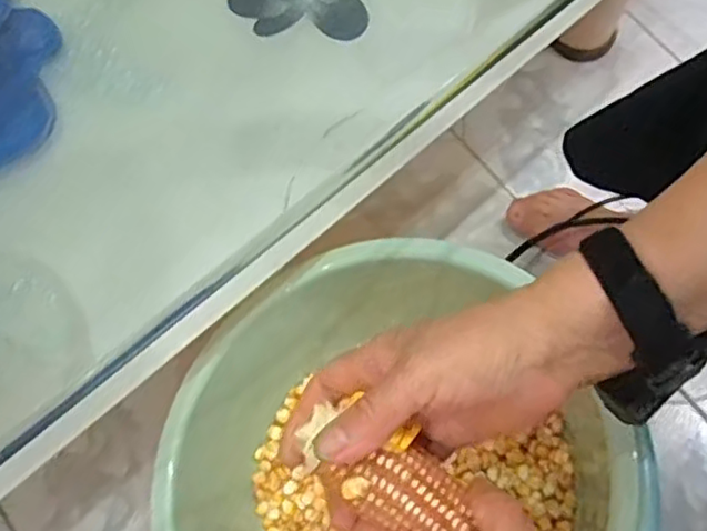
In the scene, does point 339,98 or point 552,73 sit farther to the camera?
point 552,73

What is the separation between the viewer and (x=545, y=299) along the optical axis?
321mm

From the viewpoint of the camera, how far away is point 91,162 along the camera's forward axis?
0.570 m

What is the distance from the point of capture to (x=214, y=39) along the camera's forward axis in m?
0.600

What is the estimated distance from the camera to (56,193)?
56.9 centimetres

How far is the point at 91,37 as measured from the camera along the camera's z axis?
0.603 metres

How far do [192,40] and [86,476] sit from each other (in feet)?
1.419

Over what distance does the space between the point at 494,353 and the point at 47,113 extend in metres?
0.430

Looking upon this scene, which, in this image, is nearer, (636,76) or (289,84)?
(289,84)

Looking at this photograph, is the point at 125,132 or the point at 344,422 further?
the point at 125,132

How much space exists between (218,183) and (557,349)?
13.30 inches

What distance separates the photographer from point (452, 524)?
0.354 metres

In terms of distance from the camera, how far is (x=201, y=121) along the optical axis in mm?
578

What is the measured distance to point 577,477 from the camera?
57.5 centimetres

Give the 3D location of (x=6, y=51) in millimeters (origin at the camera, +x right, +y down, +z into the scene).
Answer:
(-281, -174, 588)

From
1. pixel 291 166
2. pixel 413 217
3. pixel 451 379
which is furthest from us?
pixel 413 217

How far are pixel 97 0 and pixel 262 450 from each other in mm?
412

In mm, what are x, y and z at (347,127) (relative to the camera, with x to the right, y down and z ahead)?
(-4, -113, 576)

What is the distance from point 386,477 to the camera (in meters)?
0.350

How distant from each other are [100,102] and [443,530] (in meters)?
0.425

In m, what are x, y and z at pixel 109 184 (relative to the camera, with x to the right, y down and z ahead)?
(-0.191, -0.064, 0.573)

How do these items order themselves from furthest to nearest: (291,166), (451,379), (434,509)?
(291,166) > (434,509) > (451,379)

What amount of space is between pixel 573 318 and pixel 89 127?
42.3 cm
